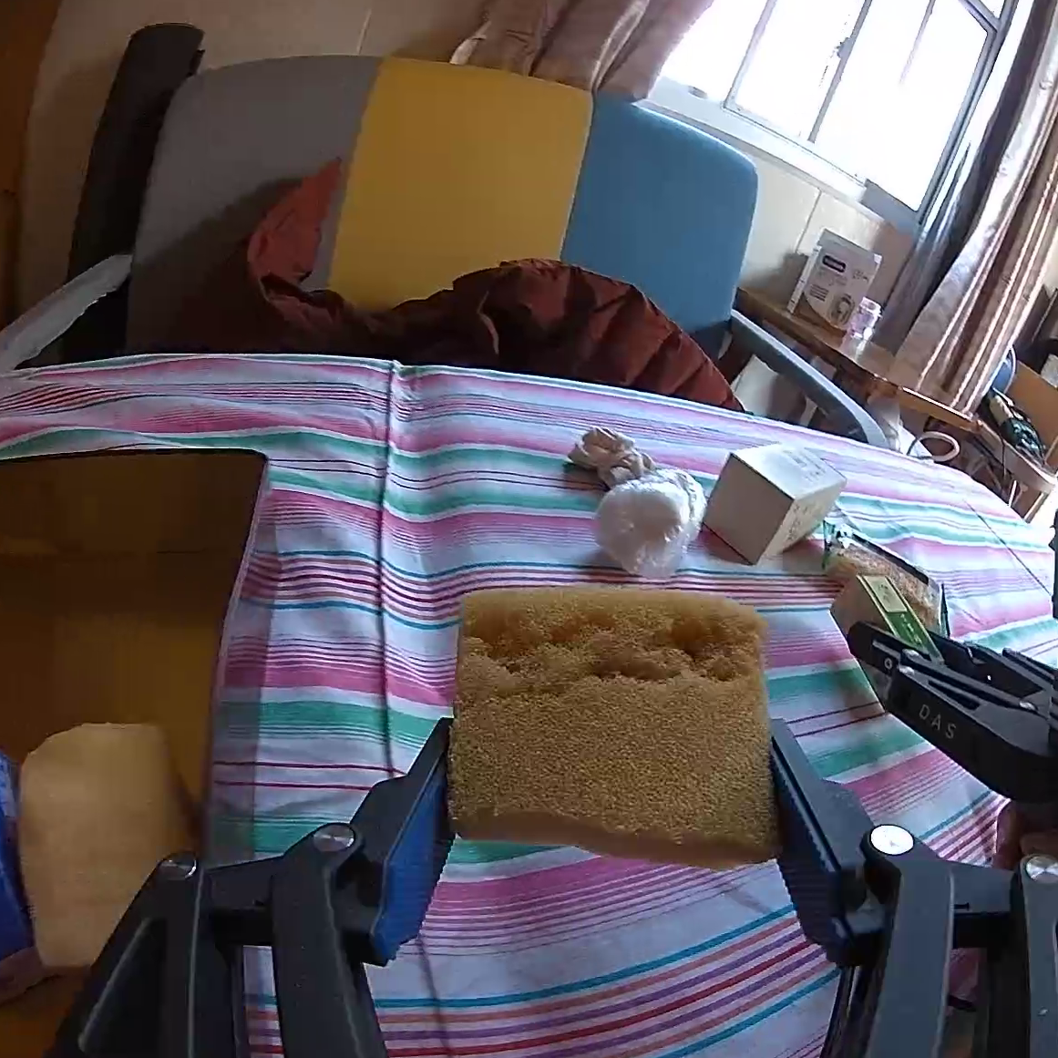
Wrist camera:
Width across the yellow sponge, please. I need it in millimeters. about 62 millimeters
Estimate the distance from the camera to the striped tablecloth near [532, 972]. I need it in millimeters. about 131 millimeters
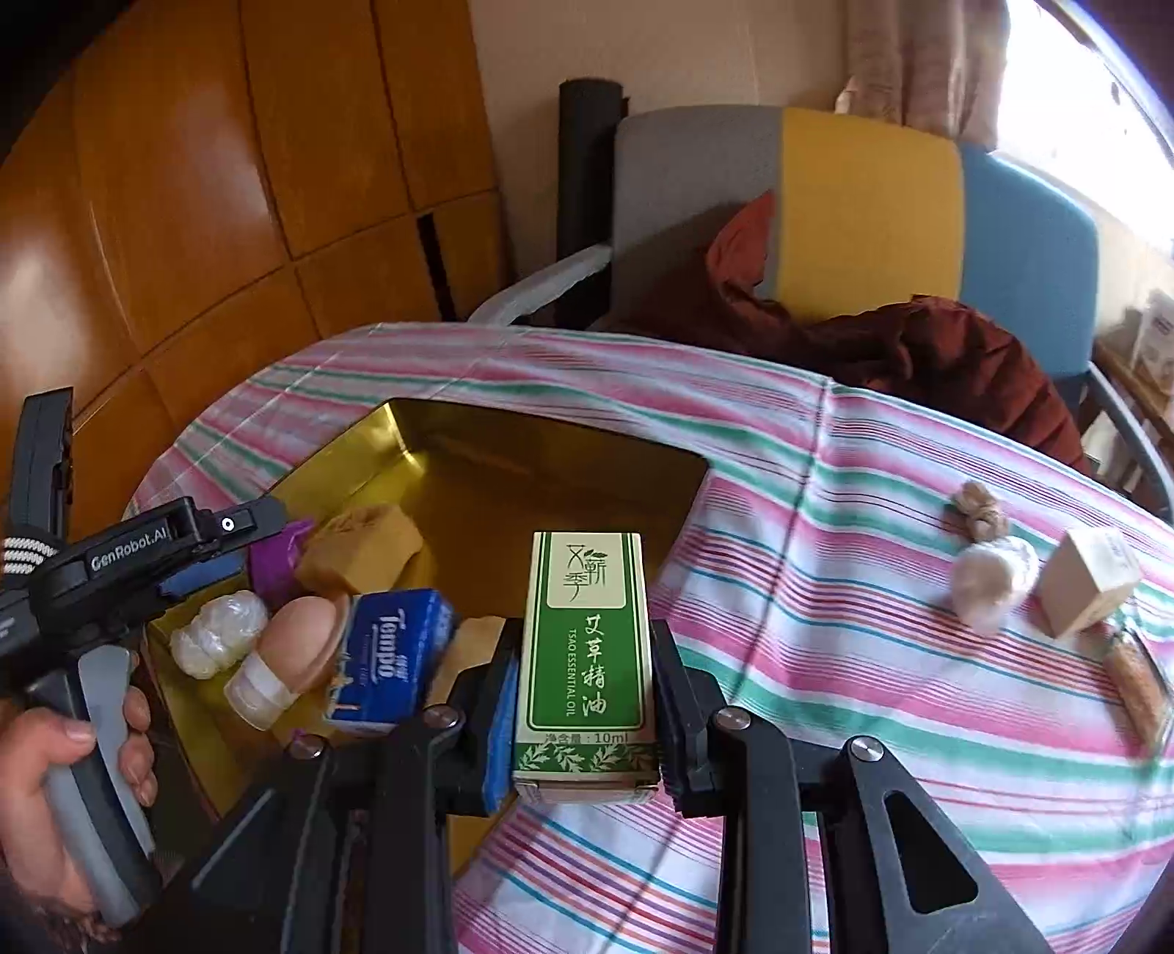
Width across the green-and-white cardboard essential-oil box, please. I need it in millimeters. about 29 millimeters
Estimate the distance from the camera to the green-and-white cardboard essential-oil box. I need it in millimeters. about 98 millimeters
